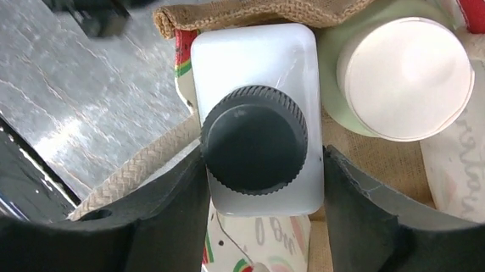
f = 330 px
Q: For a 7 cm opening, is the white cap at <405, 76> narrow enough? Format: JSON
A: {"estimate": true}
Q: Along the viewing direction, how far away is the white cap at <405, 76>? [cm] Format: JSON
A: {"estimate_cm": 12.4}
